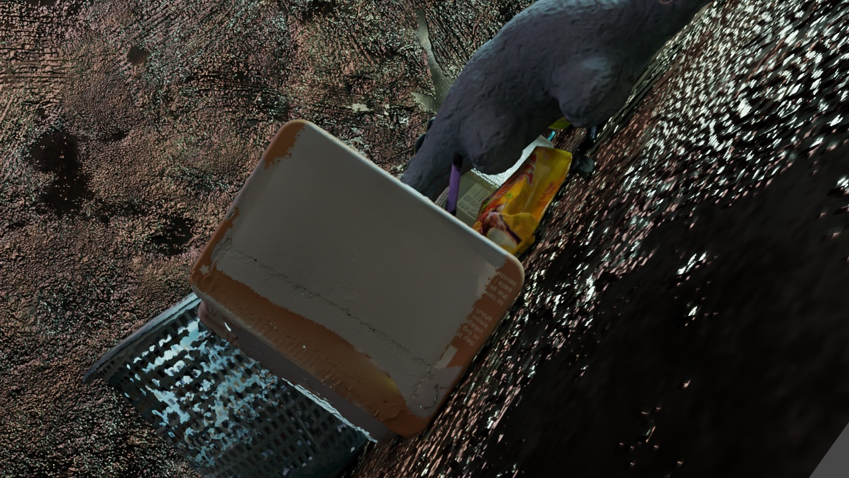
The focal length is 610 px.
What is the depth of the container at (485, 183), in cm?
67.2
